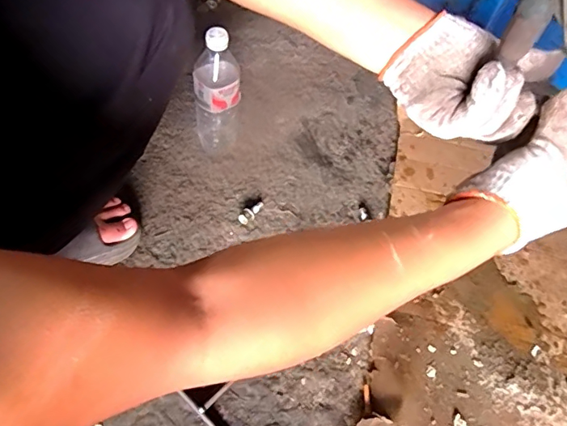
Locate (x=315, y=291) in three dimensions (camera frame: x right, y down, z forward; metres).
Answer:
(0.021, 0.052, 0.314)

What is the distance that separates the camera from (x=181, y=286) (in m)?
0.30

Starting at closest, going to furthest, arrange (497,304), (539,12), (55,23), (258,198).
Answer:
(539,12) < (55,23) < (497,304) < (258,198)

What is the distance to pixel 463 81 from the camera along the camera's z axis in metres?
0.38

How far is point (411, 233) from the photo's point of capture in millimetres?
356

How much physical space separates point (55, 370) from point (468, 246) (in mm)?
285

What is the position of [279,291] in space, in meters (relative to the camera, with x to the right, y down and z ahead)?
(-0.003, 0.052, 0.312)

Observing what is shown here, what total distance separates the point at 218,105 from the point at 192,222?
7.26 inches

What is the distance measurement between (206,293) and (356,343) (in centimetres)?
38.6

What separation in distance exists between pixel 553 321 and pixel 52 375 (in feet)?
2.17

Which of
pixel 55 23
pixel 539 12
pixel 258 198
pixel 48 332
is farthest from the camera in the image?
pixel 258 198

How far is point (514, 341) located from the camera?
0.64 metres

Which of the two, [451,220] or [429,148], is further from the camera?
[429,148]

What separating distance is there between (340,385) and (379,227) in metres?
0.31

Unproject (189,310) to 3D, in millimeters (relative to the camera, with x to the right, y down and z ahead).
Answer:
(-57, 60, 284)

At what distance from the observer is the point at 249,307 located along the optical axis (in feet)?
0.99

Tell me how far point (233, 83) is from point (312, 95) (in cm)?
26.7

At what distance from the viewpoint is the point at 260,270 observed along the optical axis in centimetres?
32.4

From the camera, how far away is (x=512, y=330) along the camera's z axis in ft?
2.11

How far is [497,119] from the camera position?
1.245 feet

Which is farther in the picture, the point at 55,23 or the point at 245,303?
the point at 55,23

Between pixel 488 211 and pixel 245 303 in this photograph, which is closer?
pixel 245 303

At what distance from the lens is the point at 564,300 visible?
2.249ft
